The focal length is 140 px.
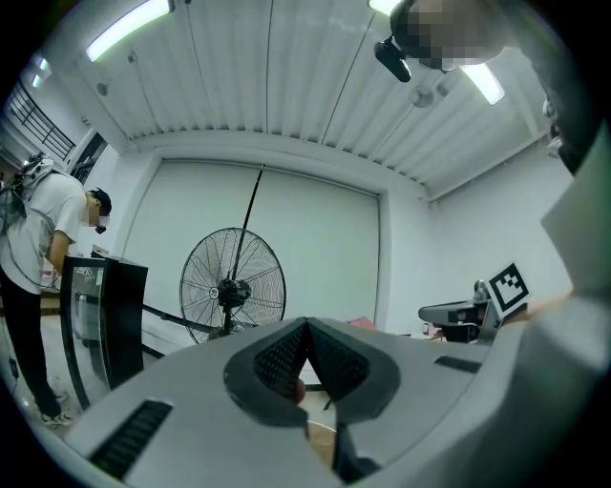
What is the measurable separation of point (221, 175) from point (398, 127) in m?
2.547

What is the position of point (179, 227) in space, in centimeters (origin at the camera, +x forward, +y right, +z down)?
(161.6, -173.7, -23.7)

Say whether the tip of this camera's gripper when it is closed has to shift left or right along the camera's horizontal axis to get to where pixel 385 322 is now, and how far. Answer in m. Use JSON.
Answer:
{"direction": "right", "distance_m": 1.023}

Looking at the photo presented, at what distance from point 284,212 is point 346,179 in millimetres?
1089

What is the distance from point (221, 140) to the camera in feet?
5.458

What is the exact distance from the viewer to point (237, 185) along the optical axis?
188.1 cm

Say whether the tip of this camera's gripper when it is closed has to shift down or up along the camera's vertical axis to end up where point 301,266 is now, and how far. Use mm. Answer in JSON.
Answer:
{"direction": "down", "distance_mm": 218}

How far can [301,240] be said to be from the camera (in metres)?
1.822

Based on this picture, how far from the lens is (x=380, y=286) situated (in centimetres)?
182.0

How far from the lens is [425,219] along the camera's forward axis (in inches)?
79.45

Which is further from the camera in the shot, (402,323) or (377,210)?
(377,210)

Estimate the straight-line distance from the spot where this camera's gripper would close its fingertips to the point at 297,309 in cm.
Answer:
166.7

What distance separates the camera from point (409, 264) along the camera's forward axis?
70.47 inches

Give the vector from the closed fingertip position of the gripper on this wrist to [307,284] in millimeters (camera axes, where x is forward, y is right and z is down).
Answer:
(1593, 22, 435)

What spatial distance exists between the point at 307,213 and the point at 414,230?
1.688 metres

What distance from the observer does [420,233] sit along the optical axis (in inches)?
76.29

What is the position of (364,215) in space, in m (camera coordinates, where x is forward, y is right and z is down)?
(2.079, 0.896, -0.435)

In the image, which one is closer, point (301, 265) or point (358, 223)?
point (301, 265)

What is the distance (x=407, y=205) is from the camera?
78.45 inches

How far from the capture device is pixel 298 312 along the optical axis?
63.17 inches

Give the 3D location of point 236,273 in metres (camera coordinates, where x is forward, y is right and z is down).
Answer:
(0.860, -0.442, 0.185)

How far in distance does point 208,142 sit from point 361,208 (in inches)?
99.67

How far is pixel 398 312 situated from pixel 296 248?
5.296 feet

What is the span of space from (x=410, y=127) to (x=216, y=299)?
8.662 feet

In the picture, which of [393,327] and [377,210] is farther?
[377,210]
